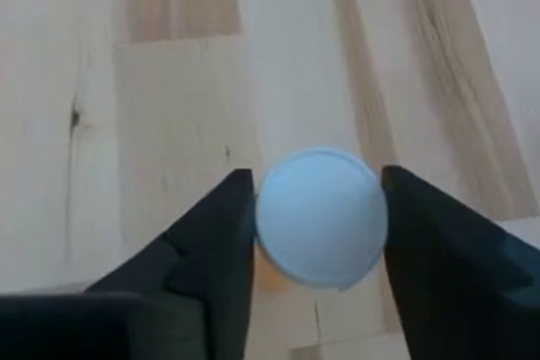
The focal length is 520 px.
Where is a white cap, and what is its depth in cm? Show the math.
Position in the image: (322, 212)
Endpoints: (321, 148), (321, 286)
Span in the image = 286 - 148 = 138 px
Physical span ≈ 2.5 cm
Distance from the camera = focal length × physical span / span in the image = 520 × 2.5 / 138 = 9.4 cm
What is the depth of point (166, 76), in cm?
17.1
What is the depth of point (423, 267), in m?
0.08
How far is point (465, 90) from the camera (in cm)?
18.0
